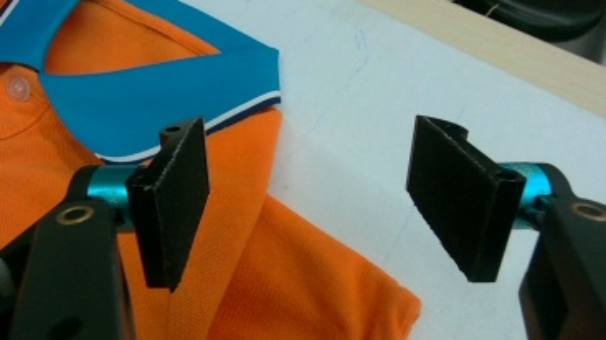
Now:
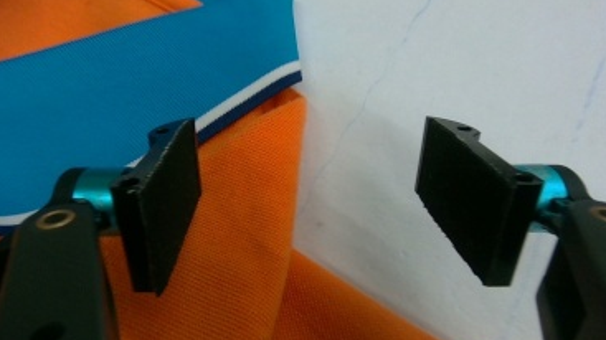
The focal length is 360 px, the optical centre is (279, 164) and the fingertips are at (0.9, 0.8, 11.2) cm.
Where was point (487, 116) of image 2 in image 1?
[393, 134]
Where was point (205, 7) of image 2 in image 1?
[222, 54]
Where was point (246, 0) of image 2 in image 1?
[249, 52]
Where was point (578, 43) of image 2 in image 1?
[451, 96]
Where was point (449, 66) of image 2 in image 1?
[374, 103]
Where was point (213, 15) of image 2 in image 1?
[227, 59]
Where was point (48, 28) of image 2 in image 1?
[115, 58]
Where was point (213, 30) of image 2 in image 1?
[227, 69]
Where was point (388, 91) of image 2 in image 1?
[335, 115]
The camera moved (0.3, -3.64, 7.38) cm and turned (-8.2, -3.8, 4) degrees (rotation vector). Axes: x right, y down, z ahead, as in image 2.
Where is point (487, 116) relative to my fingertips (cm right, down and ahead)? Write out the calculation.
Same point in image 1: (393, 134)
Lens distortion: small
Corrected for the turn = (393, 134) rotated by (8.2, 3.8, -4) degrees = (419, 71)
Shift in x = 419 - 487 = -68 px
Pixels from centre = 419 - 279 = 140 px
Depth = (focal length × move right - pixels from centre × move ahead) / shift = (360 × 0.3 - 140 × 7.38) / (-68) = (108 - 1033.2) / (-68) = -925.2 / (-68) = 13.6 cm
Right of the camera = (x - centre x) × depth / focal length = (487 - 279) × 13.6 / 360 = 7.9 cm
Down from the camera = (y - centre y) × depth / focal length = (116 - 164) × 13.6 / 360 = -1.8 cm
From the fingertips = (right, down, depth) - fingertips = (7.9, -1.8, 13.6) - (0.9, 0.8, 11.2) = (7.0, -2.6, 2.4) cm
Between the fingers? no
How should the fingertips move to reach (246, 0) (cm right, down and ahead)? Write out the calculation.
Same point in image 1: (249, 52)
Lens distortion: small
Corrected for the turn = (249, 52) rotated by (8.2, 3.8, -4) degrees = (262, -5)
Shift in x = 262 - 246 = 16 px
Pixels from centre = 262 - 279 = -17 px
Depth = (focal length × move right - pixels from centre × move ahead) / shift = (360 × 0.3 - (-17) × 7.38) / 16 = (108 - (-125.46)) / 16 = 233.46 / 16 = 14.6 cm
Right of the camera = (x - centre x) × depth / focal length = (246 - 279) × 14.6 / 360 = -1.3 cm
Down from the camera = (y - centre y) × depth / focal length = (0 - 164) × 14.6 / 360 = -6.7 cm
From the fingertips = (right, down, depth) - fingertips = (-1.3, -6.7, 14.6) - (0.9, 0.8, 11.2) = (-2.2, -7.5, 3.4) cm
Between the fingers? no
